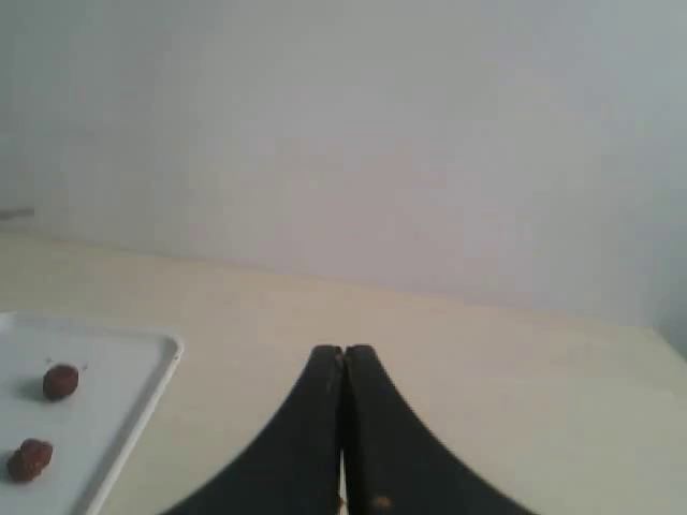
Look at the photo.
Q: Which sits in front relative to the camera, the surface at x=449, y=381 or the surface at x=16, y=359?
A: The surface at x=16, y=359.
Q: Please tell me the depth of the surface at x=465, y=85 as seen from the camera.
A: It's about 57.9 cm away.
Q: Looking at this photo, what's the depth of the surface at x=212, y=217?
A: 68.2 cm or so.
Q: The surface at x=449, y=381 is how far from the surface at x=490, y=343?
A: Roughly 10.4 cm.
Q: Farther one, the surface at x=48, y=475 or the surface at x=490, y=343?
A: The surface at x=490, y=343 is further away.
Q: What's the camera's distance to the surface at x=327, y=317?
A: The depth is 59.9 cm.
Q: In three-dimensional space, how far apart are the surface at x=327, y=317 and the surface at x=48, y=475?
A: It's about 31.2 cm.
